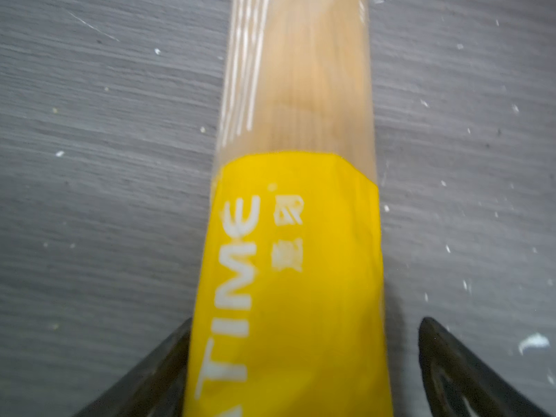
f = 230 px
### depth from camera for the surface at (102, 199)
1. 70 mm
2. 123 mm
2. 123 mm

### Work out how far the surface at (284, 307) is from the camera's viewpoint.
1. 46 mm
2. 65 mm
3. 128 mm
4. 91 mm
2. 65 mm

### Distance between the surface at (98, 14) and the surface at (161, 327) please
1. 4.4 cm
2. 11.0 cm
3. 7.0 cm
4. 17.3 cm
4. 17.3 cm

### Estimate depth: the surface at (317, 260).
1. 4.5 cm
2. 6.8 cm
2. 6.8 cm

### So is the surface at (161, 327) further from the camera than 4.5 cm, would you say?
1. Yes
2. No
1. Yes

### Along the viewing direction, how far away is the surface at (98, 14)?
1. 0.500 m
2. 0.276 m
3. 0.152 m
3. 0.152 m

